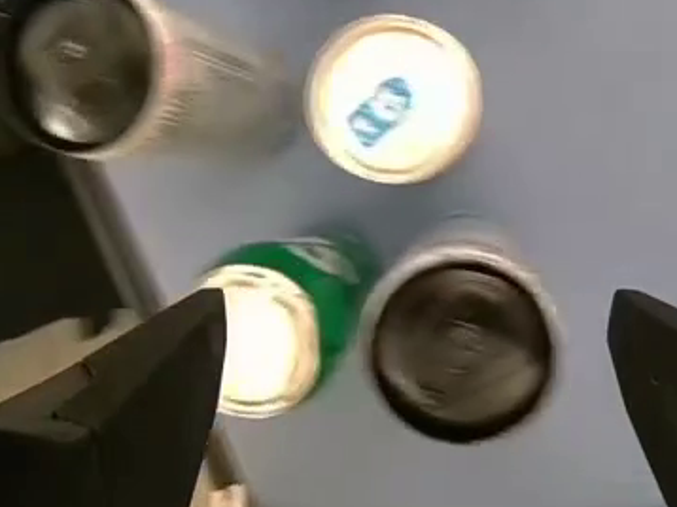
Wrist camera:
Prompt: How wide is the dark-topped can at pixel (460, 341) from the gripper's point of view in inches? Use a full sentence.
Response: The width of the dark-topped can at pixel (460, 341) is 2.1 inches.

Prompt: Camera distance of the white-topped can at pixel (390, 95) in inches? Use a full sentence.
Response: The white-topped can at pixel (390, 95) appears at a camera distance of 7.6 inches.

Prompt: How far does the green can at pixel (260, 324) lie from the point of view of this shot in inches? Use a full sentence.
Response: From where the picture was taken, the green can at pixel (260, 324) is about 8.3 inches away.

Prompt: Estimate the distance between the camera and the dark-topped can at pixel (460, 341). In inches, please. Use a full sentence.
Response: Relative to the camera, the dark-topped can at pixel (460, 341) sits at a depth of 6.8 inches.

